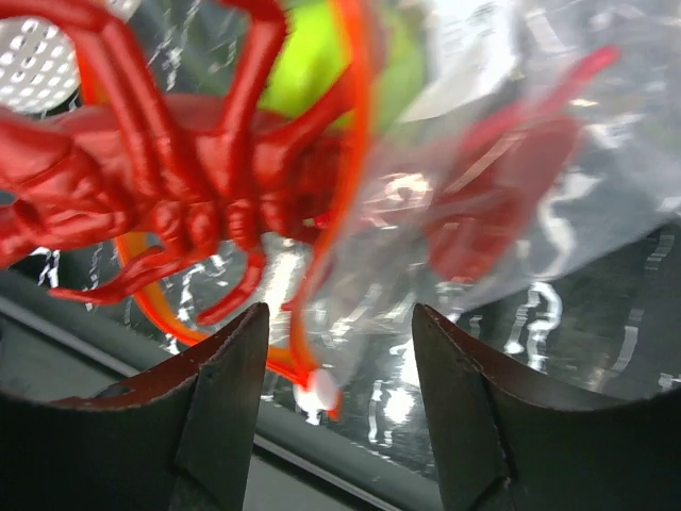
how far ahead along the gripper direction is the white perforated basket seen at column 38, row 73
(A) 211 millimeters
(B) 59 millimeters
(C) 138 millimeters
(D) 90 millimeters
(A)
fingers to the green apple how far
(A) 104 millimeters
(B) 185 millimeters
(A)
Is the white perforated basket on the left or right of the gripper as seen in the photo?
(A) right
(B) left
(B)
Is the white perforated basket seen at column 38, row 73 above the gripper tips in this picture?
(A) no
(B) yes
(B)
